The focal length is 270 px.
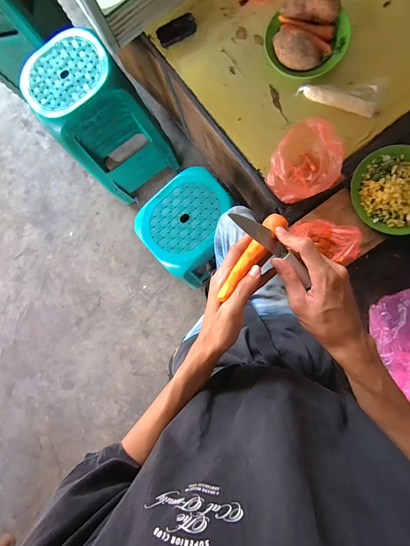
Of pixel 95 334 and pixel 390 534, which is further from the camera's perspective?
pixel 95 334

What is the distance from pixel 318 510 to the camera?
202mm

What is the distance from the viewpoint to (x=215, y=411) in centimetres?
33.9

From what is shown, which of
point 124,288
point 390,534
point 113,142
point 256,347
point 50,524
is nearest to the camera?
point 390,534

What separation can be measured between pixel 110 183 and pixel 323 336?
3.945ft

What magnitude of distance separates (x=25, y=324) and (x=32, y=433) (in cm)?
65.0

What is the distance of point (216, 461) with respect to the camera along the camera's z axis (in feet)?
0.90

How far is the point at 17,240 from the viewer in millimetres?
1661

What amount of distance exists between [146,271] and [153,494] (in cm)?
134.0

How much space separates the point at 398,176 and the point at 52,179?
1.74m

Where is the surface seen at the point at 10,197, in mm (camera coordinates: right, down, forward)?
(-1219, -475, 1658)

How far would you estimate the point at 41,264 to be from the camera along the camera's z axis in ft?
5.38

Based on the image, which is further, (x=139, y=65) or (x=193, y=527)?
(x=139, y=65)

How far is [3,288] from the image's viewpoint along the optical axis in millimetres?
1681

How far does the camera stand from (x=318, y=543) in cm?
17.6

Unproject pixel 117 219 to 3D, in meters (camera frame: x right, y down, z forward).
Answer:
(-0.514, -0.313, 1.550)

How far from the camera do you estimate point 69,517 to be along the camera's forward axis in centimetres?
24.6

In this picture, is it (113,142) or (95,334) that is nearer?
(113,142)

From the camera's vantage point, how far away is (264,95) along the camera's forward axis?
737 millimetres

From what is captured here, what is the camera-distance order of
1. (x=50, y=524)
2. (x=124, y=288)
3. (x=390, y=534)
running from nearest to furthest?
(x=390, y=534) → (x=50, y=524) → (x=124, y=288)

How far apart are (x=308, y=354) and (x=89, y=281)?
1.43 metres

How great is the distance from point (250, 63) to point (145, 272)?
108.8 cm

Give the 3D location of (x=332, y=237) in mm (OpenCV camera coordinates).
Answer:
(307, -85, 636)
